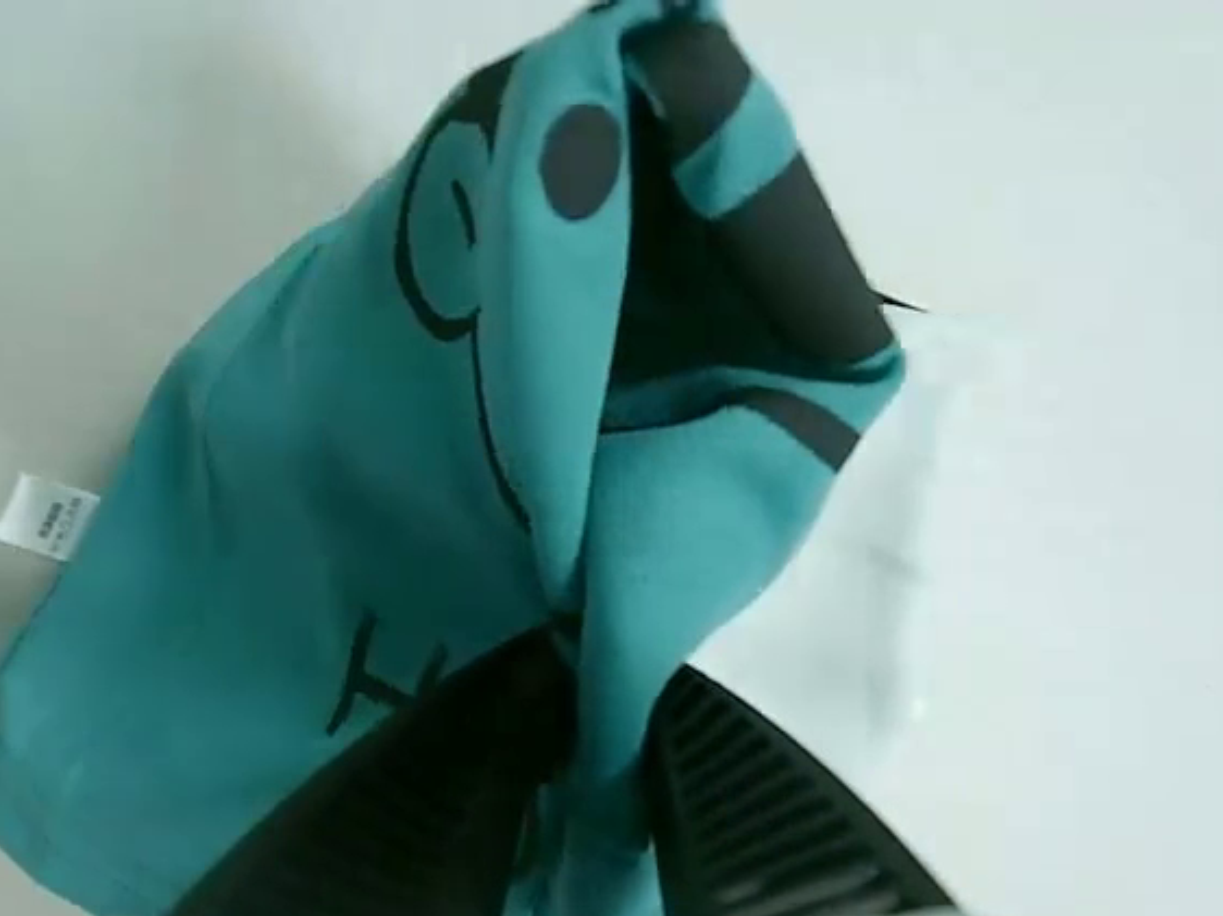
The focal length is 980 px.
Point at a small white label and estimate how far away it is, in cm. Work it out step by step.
Pixel: (46, 518)
Endpoints: (33, 552), (55, 481)
Apparent size = √((55 - 33)² + (552 - 481)²) = 74 px
Real size ≈ 1.7 cm
Distance = focal length · real size / apparent size = 980 · 1.7 / 74 = 22.5 cm
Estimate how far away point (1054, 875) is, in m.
0.290
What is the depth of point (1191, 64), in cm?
29.6
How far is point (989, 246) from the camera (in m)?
0.281
